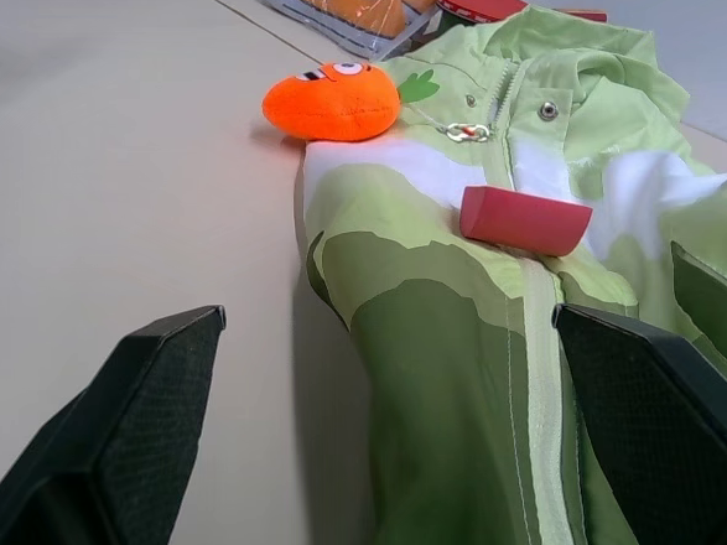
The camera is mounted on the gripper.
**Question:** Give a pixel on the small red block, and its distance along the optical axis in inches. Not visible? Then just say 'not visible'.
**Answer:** [525, 221], 7.9 inches

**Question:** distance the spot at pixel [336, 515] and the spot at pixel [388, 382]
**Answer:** about 1.8 inches

